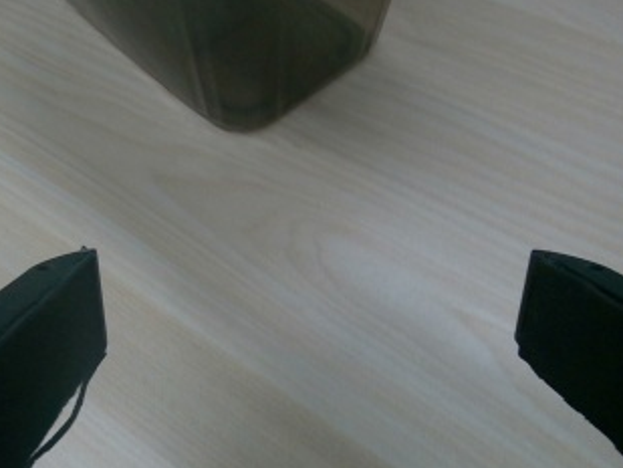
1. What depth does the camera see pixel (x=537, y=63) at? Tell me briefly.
The depth of pixel (x=537, y=63) is 0.278 meters.
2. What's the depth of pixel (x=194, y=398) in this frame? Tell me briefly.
Pixel (x=194, y=398) appears at a camera distance of 0.172 meters.
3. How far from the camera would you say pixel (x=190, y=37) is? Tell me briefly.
From the viewpoint of this photo, pixel (x=190, y=37) is 0.180 meters away.
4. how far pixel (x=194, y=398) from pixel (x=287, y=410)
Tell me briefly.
Taking depth into account, pixel (x=194, y=398) and pixel (x=287, y=410) are 0.038 meters apart.
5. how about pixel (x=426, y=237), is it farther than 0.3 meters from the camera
no
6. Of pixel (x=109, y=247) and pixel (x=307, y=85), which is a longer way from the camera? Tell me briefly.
In this photo, of pixel (x=109, y=247) and pixel (x=307, y=85), the more distant one is pixel (x=307, y=85).
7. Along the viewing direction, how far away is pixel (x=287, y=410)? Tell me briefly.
Pixel (x=287, y=410) sits 0.172 meters from the camera.
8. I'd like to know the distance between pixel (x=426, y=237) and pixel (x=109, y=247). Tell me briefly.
The actual distance between pixel (x=426, y=237) and pixel (x=109, y=247) is close to 0.150 meters.
